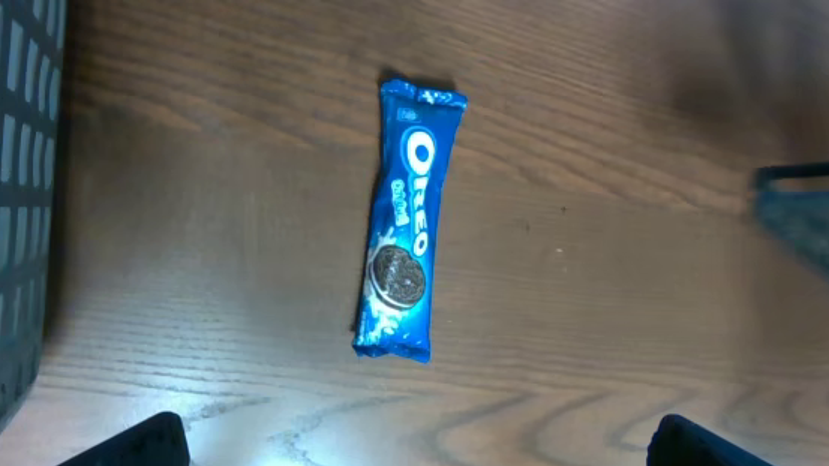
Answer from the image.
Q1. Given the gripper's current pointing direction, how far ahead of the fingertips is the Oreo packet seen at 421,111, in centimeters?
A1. 28.6

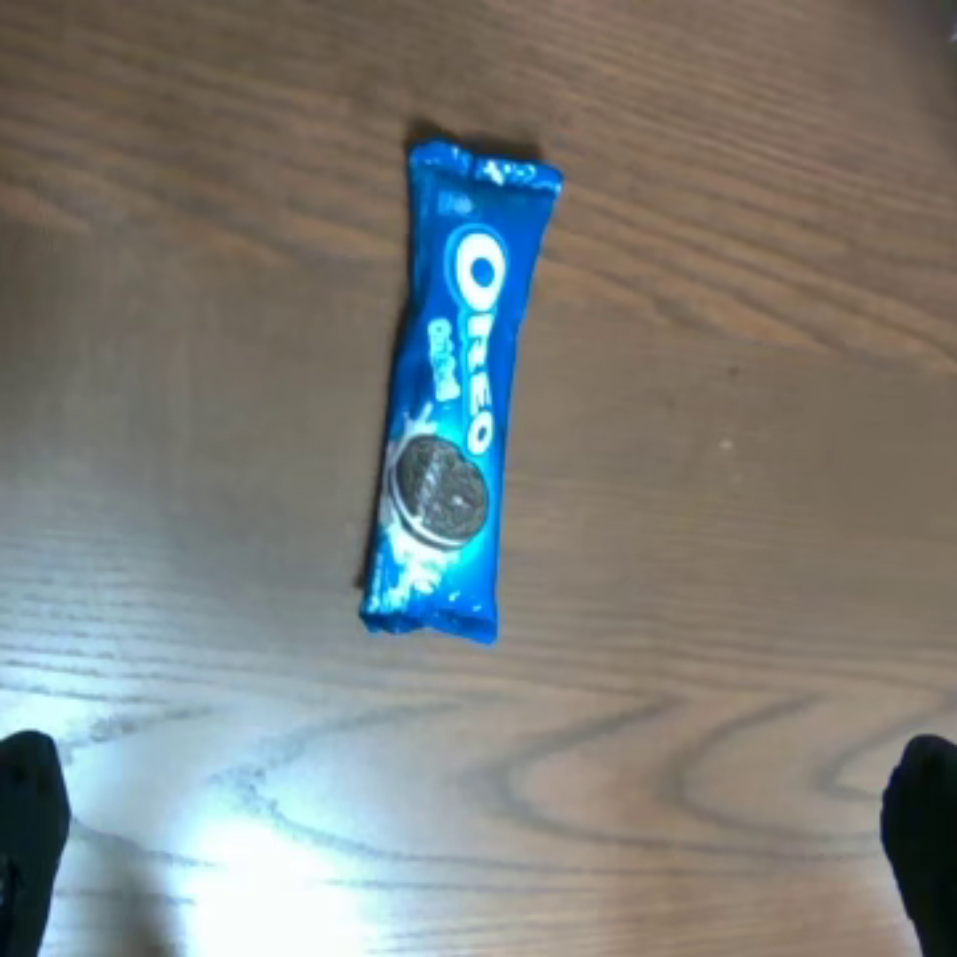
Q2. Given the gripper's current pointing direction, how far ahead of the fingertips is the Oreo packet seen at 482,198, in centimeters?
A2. 28.6

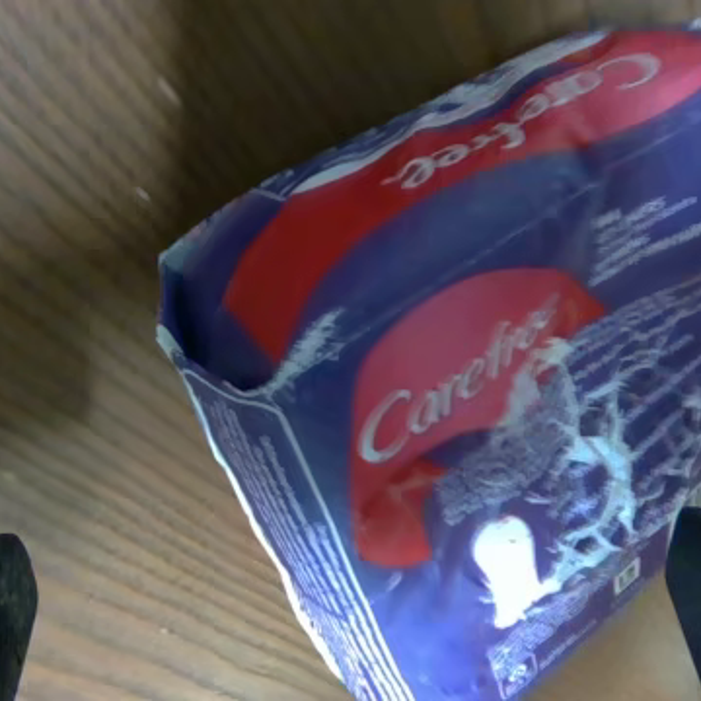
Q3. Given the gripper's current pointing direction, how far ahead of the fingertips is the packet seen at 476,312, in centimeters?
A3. 0.5

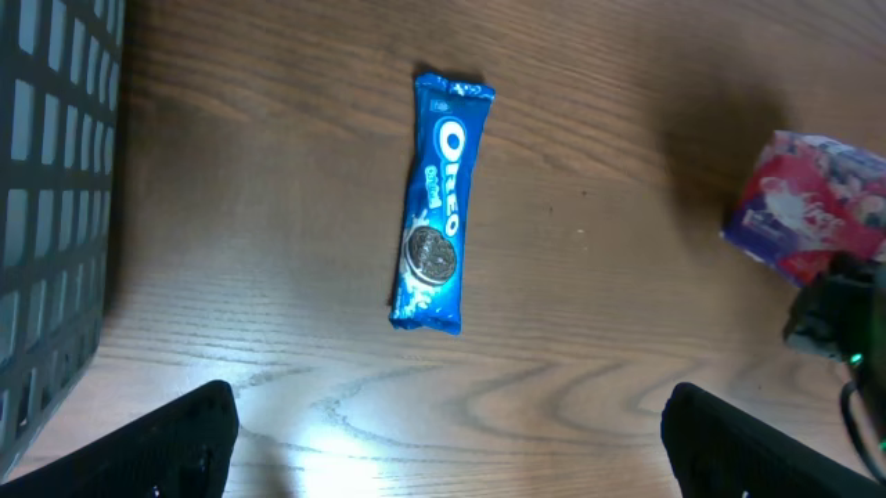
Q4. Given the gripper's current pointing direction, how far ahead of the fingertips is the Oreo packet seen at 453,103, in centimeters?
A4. 28.6

